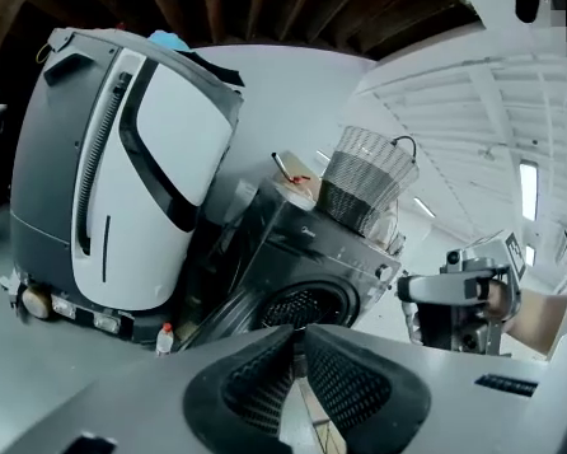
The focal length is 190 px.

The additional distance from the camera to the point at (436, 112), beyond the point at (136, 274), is 123 cm.
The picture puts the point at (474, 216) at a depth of 322 cm.
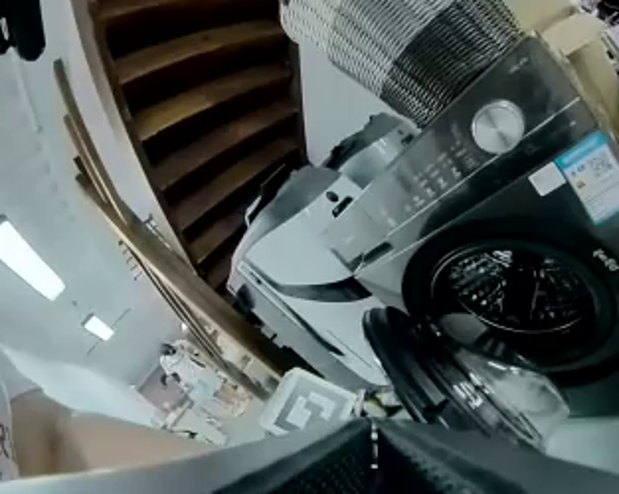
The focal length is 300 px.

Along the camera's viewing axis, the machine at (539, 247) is 36 cm out.
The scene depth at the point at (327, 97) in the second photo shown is 194 cm.
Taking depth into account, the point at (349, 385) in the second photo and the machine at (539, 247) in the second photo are 114 cm apart.
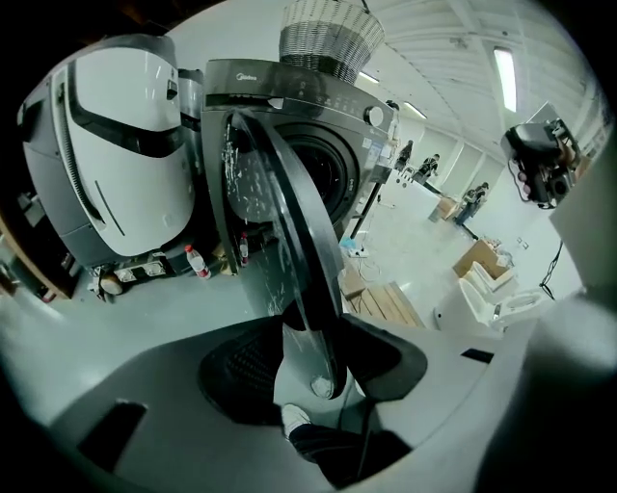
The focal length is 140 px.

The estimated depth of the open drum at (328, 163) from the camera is 46 cm.
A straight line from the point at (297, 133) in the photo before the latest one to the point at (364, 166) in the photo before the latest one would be 99 cm long.
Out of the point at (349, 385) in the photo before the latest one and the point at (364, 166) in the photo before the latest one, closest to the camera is the point at (349, 385) in the photo before the latest one.
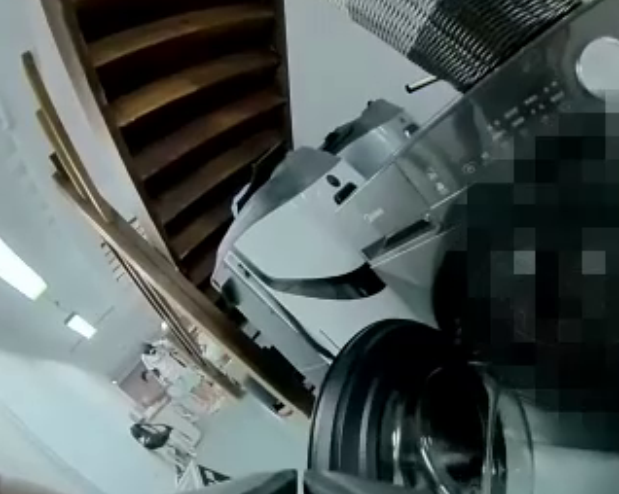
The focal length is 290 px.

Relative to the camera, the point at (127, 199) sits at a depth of 144 cm.
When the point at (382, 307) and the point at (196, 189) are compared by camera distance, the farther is the point at (196, 189).
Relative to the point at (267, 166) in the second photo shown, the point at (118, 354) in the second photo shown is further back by 158 cm.
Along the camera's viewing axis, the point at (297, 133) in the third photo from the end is 228 cm out.
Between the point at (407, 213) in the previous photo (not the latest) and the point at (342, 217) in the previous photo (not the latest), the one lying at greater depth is the point at (407, 213) in the previous photo (not the latest).
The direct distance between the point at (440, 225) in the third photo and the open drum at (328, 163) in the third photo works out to 391 cm.
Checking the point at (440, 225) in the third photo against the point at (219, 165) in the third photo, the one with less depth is the point at (219, 165) in the third photo.
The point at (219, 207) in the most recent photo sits 195 cm from the camera.
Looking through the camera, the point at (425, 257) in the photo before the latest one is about 176 cm away.
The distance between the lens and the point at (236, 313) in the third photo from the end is 192 cm.
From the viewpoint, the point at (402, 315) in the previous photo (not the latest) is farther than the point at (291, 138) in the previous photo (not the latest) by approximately 58 cm.
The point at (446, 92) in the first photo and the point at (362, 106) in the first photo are 150 cm apart.
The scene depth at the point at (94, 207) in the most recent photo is 164 cm.
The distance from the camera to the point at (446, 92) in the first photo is 137 cm.
